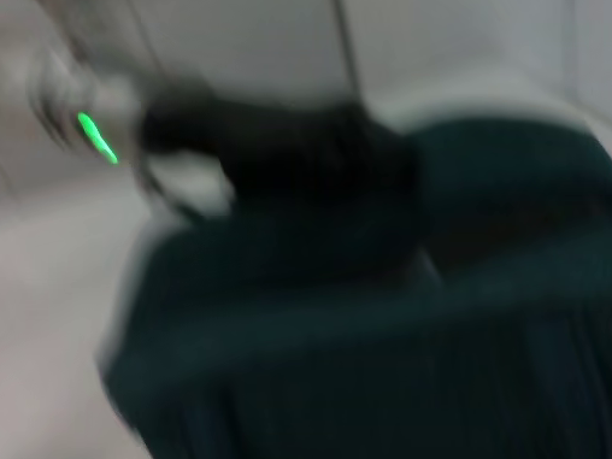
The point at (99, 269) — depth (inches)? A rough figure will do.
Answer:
23 inches
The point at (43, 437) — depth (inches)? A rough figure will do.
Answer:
18 inches
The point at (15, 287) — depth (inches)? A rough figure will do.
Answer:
23 inches
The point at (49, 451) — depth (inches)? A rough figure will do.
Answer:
18 inches
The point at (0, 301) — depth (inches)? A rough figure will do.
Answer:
23 inches
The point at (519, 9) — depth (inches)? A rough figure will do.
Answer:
28 inches
